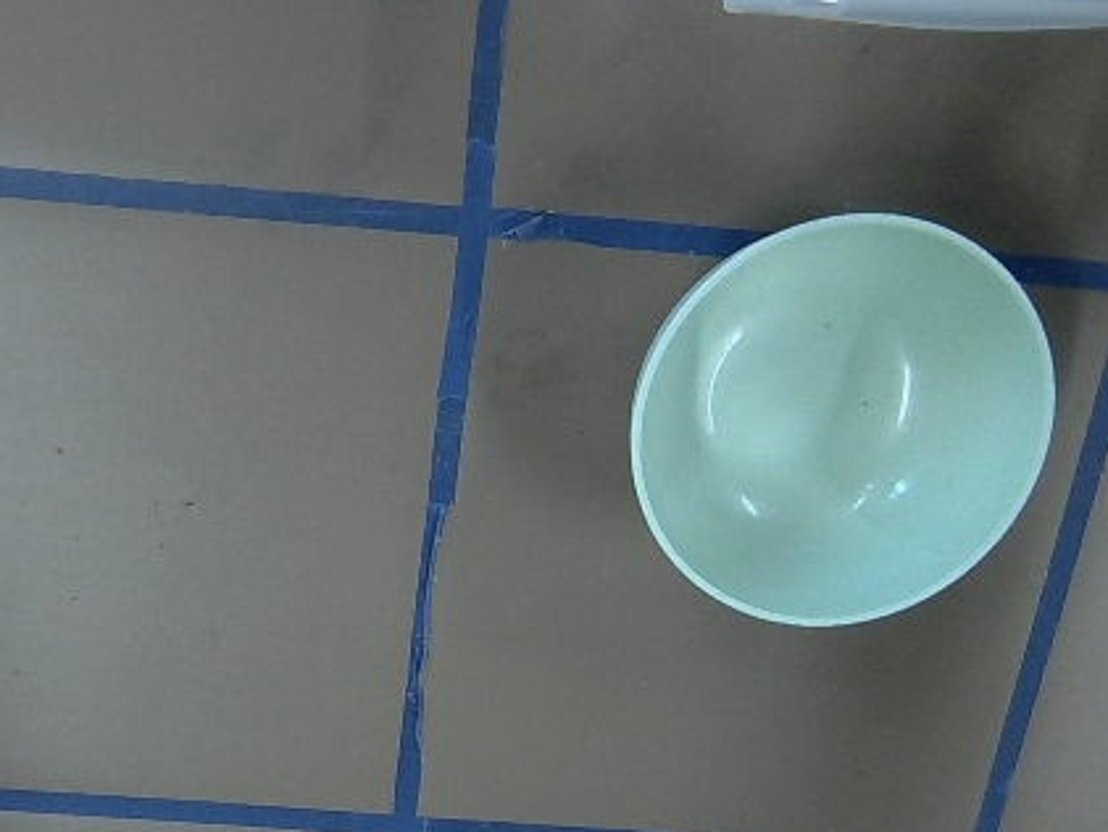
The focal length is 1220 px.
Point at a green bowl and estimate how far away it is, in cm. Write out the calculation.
Position in the image: (843, 404)
Edges: (843, 217), (843, 622)
Size in pixels = 622 - 217 = 405 px
Physical size ~ 13.3 cm
Depth = focal length * physical size / size in pixels = 1220 * 13.3 / 405 = 40.1 cm
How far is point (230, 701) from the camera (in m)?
0.480
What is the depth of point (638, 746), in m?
0.489
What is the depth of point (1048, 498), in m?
0.458
